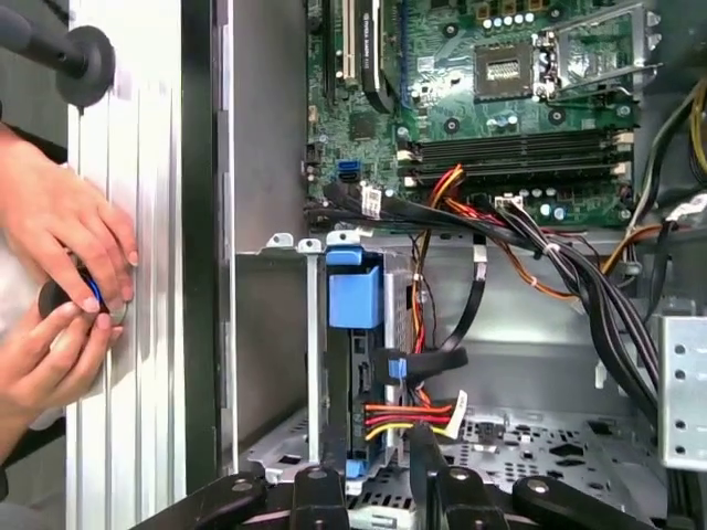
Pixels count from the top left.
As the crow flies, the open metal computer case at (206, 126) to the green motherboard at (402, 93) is 17.2 centimetres.
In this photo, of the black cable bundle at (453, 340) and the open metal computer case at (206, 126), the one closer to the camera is the open metal computer case.
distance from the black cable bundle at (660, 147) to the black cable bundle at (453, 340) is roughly 19.2 centimetres
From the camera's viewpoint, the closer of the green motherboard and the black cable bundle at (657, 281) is the black cable bundle.
